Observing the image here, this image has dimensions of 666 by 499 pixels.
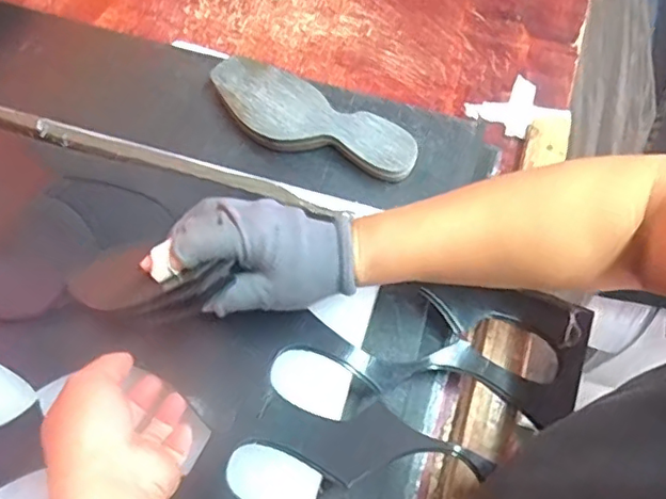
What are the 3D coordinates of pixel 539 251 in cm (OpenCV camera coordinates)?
(12.4, 0.1, 37.4)

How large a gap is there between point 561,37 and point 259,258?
16.35 inches

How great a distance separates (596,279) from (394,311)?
0.156m

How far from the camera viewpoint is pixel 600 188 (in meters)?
0.356

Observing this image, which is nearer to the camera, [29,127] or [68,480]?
[68,480]

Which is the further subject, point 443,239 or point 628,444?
point 443,239

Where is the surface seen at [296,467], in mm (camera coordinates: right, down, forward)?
(-23, 136, 386)

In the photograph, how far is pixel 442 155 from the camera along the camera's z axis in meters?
0.541

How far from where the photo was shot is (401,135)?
1.708 feet

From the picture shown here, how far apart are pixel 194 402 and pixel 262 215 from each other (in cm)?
12.7

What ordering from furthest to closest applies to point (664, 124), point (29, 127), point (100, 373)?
1. point (664, 124)
2. point (29, 127)
3. point (100, 373)

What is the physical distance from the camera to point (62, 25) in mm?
609

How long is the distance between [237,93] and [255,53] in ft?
0.272

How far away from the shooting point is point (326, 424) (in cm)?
40.2

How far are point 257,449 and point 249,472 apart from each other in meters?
0.015

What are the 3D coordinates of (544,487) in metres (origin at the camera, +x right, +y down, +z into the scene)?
(0.082, 0.092, 0.239)

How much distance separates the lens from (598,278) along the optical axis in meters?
0.378

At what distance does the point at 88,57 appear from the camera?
594 millimetres

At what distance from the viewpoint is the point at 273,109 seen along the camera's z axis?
535mm

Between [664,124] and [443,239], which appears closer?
[443,239]

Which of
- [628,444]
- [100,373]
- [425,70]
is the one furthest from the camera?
[425,70]

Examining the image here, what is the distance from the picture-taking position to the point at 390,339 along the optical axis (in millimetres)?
471

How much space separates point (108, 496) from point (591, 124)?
1238 mm
